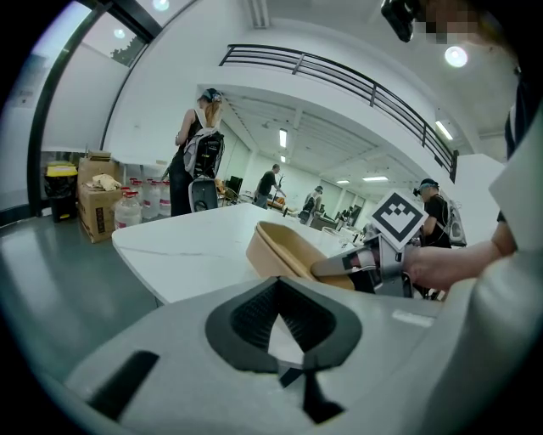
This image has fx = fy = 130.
Is point (371, 202) nearer the camera than point (382, 278) is? True or false?
Answer: False
For this image, determine the depth of point (159, 273). Give it in m.
Answer: About 0.13 m.
I want to know how far point (247, 124) is from point (295, 155). Give it in m.
Answer: ~2.02 m
Estimate the distance between the camera and point (362, 190). Give it in m.
Answer: Its depth is about 4.64 m.
What is the distance between the camera and point (247, 124) in m?
Answer: Looks like 3.70 m.
